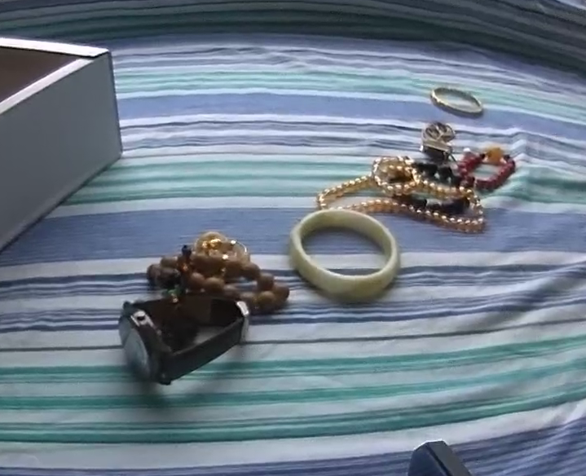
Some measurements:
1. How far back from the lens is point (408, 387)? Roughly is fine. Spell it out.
Twenty-seven centimetres
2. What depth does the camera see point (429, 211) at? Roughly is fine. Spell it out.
Thirty-nine centimetres
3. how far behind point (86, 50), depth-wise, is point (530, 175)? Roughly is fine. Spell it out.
Ten centimetres
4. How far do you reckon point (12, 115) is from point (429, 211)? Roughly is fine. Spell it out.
Thirty-one centimetres
